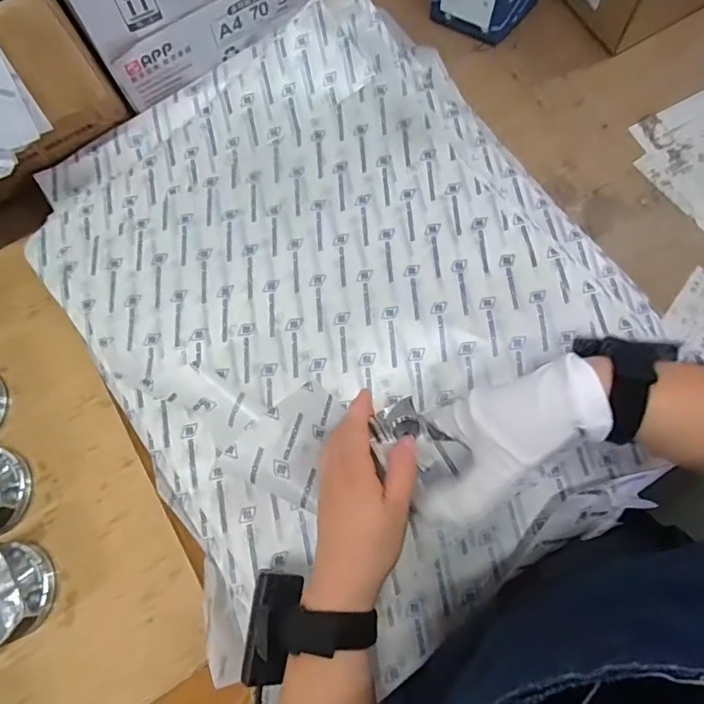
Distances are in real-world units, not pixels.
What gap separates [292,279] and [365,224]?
0.092 meters

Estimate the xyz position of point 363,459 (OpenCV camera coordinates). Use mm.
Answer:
(8, 77, 371)

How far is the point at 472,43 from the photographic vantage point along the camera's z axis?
60.0 cm

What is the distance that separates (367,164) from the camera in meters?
0.533

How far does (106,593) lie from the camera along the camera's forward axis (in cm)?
45.6

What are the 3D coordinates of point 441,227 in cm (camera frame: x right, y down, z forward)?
(8.9, -12.4, 50.7)

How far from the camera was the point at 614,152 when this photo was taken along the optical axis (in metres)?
0.555

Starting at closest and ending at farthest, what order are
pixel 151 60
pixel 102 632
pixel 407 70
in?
pixel 102 632 → pixel 151 60 → pixel 407 70

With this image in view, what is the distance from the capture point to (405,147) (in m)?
0.533

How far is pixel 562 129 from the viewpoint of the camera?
1.868 feet

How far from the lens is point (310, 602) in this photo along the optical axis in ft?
1.107

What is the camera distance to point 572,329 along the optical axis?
472mm

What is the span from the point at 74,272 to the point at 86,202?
0.082 m

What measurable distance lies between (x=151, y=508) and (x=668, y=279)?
550mm

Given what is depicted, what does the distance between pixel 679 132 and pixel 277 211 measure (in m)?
0.444

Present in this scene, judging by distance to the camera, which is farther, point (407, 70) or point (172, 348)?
point (407, 70)

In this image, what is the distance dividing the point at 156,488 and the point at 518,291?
38.2 centimetres

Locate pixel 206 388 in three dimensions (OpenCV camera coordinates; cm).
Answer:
(-13.2, 3.2, 46.4)

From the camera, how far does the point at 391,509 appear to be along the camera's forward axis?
1.135 ft

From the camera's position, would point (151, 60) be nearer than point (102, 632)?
No

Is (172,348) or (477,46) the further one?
(477,46)

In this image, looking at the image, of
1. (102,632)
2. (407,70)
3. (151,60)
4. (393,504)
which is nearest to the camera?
(393,504)

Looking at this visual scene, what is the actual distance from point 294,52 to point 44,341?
15.88 inches
